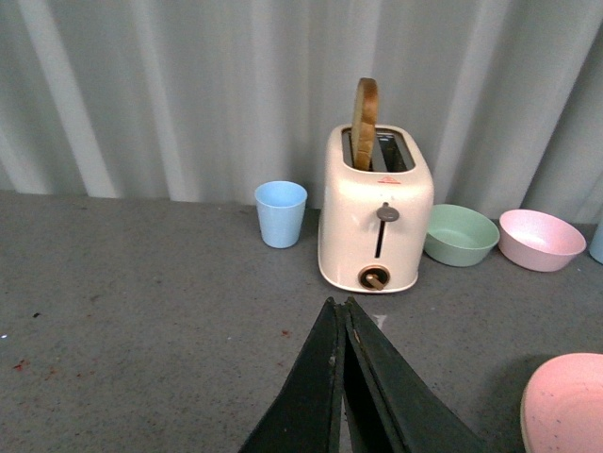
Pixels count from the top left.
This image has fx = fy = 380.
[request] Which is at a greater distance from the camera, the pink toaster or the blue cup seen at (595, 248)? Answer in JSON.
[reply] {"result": "blue cup"}
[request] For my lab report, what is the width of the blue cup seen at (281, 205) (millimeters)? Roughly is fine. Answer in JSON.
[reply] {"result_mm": 67}
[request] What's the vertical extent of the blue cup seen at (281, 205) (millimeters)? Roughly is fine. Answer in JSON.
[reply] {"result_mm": 83}
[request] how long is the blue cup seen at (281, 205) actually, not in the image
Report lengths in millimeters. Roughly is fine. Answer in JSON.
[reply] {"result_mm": 109}
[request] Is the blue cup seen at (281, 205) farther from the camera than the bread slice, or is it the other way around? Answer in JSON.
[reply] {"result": "blue cup"}
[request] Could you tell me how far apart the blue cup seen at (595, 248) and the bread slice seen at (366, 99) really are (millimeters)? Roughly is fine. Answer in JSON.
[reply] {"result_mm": 458}
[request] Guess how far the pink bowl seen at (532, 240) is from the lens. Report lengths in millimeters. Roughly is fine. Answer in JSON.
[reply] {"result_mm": 634}
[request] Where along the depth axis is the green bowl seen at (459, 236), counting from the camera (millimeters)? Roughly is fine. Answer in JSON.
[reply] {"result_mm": 647}
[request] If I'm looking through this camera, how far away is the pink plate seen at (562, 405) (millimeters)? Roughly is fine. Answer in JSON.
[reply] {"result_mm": 375}
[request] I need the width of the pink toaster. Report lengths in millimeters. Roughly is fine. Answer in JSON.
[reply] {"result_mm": 128}
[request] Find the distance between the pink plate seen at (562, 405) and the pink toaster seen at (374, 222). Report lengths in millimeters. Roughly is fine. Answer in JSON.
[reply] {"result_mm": 264}
